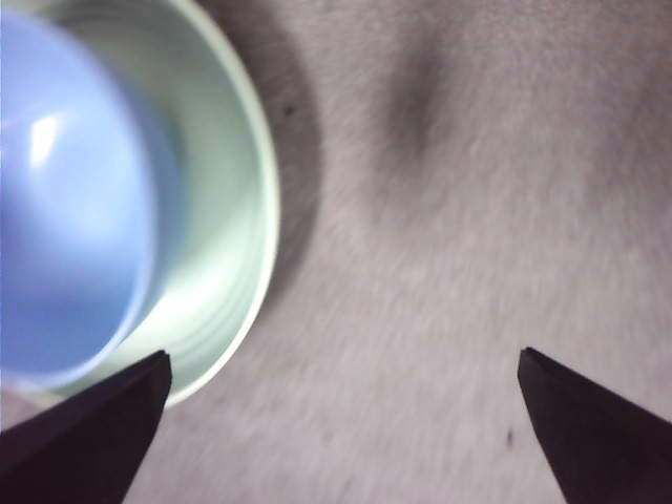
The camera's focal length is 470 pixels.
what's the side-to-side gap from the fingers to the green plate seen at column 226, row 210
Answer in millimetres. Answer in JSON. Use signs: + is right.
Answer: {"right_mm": -55}
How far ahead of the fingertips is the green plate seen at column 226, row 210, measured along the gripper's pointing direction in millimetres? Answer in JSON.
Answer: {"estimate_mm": 105}
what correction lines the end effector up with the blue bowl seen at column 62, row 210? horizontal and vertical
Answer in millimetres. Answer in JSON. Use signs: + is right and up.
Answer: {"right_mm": -140, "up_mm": 6}
